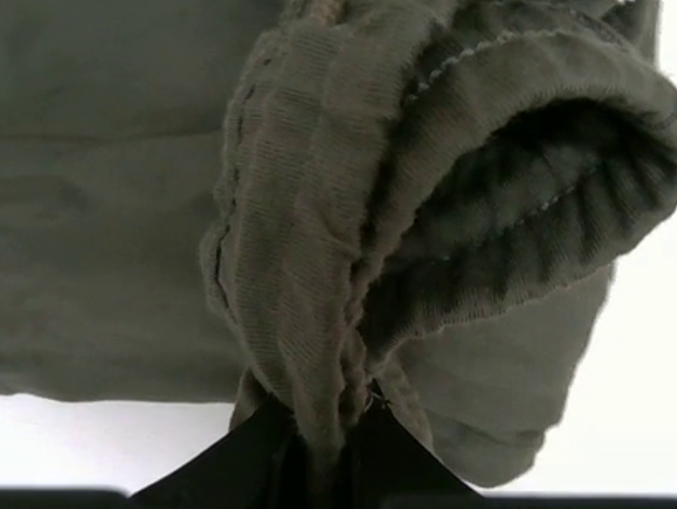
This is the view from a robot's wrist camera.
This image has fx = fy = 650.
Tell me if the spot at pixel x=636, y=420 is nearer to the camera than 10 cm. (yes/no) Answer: No.
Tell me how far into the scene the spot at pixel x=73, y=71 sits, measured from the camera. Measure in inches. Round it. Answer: Its depth is about 9 in.
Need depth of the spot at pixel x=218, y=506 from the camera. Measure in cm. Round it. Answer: Looks like 7 cm.
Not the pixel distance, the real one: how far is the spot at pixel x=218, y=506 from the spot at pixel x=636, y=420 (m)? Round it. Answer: Close to 0.29 m.
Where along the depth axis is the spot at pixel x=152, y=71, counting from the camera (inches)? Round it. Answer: Around 9 in.
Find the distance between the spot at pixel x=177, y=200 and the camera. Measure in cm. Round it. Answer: 25 cm.
